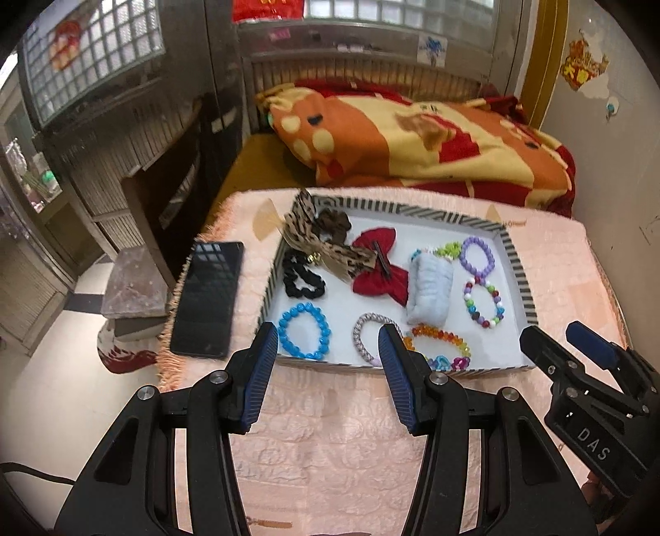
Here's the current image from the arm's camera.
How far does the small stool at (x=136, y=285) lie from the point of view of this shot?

0.596 meters

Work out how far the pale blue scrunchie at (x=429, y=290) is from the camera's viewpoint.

0.252 meters

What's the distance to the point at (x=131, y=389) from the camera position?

0.852 meters

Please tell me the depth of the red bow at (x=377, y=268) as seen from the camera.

0.297 meters

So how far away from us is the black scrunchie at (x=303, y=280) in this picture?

0.301 meters

